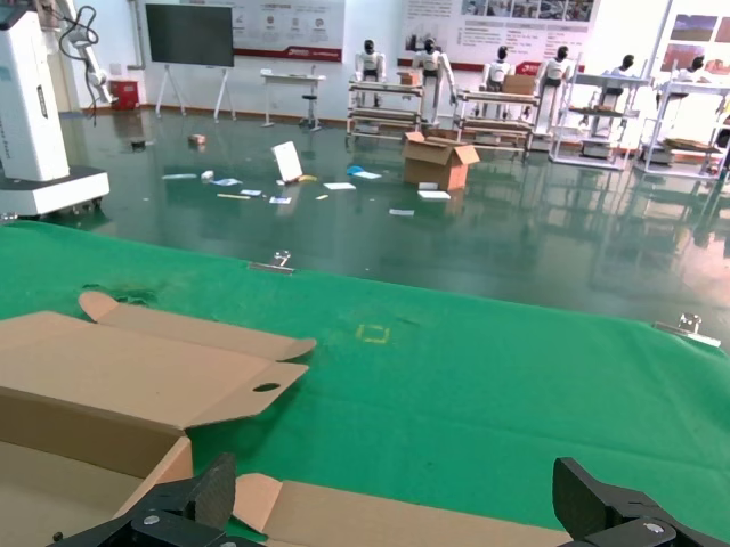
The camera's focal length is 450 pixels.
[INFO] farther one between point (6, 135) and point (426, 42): point (426, 42)
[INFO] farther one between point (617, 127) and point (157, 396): point (617, 127)
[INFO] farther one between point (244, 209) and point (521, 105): point (521, 105)
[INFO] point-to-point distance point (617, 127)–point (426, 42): 2.69 meters
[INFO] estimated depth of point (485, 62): 5.84 meters
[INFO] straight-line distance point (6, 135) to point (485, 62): 5.28 meters
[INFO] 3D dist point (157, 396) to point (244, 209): 3.31 meters
